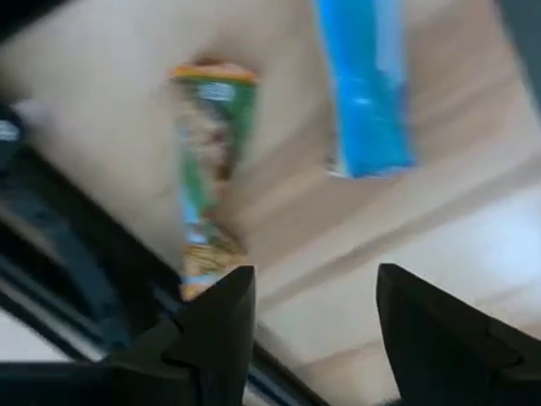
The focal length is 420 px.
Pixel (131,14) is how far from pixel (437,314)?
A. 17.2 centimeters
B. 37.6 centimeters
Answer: A.
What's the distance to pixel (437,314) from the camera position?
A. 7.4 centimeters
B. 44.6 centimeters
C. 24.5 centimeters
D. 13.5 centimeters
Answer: A.
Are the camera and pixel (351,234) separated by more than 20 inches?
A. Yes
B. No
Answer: B.
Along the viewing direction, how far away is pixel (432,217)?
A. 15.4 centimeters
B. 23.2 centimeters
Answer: B.
